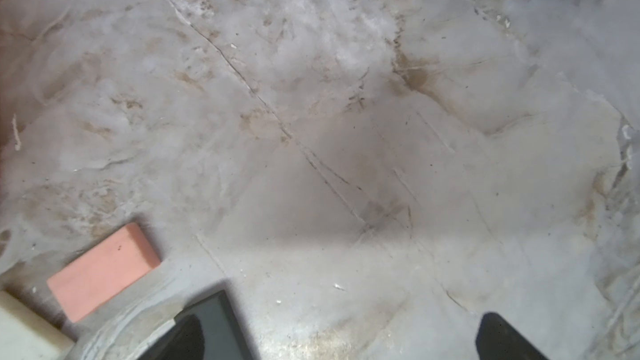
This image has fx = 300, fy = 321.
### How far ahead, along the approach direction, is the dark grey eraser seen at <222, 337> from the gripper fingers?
3.4cm.

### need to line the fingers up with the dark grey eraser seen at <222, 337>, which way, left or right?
Left.

